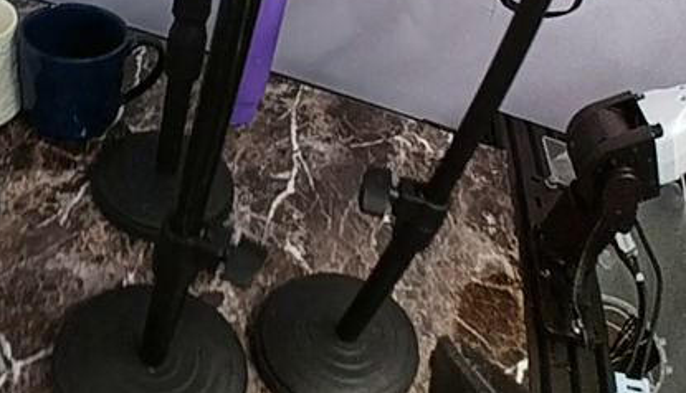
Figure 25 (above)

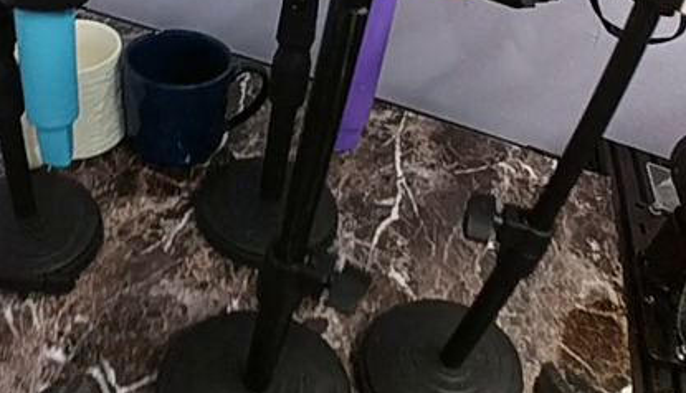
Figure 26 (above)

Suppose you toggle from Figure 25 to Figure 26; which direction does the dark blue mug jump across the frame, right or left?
right
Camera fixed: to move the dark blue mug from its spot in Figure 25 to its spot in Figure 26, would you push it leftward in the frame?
no
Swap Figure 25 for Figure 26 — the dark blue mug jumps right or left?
right
